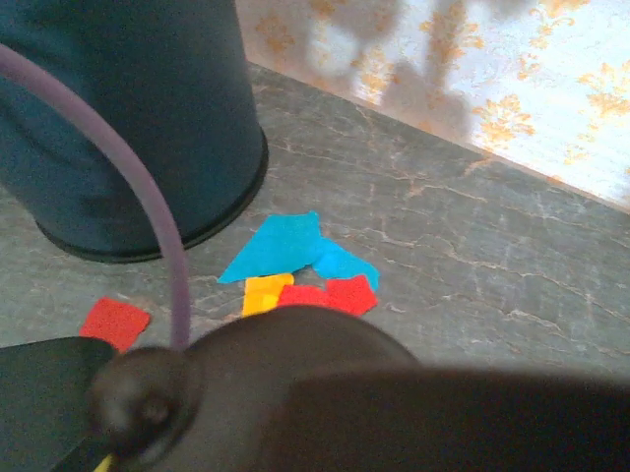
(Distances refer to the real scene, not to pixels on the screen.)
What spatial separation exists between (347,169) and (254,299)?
16.2 cm

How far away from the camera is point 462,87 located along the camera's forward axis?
369 millimetres

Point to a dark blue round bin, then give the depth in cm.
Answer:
(129, 129), 23.5 cm

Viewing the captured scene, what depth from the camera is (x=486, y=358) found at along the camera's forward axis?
27.6 cm

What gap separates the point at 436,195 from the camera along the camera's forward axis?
364 mm

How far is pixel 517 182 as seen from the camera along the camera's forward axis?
1.220 feet

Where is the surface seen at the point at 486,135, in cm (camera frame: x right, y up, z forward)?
(17.0, 9.9, 38.8)

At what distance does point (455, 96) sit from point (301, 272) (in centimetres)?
23.3

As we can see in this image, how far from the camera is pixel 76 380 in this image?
3.20 inches

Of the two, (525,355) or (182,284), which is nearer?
(182,284)

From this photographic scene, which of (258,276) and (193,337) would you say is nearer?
(193,337)

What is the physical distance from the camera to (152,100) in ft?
0.761

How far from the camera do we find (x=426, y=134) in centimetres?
41.3

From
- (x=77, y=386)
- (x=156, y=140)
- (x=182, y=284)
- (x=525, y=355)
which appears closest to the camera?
(x=77, y=386)

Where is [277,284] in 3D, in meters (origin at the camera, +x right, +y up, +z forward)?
(-0.034, -0.042, 0.309)

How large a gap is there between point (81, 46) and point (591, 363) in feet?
1.231

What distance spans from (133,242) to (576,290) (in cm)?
35.8

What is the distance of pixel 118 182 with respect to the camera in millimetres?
257
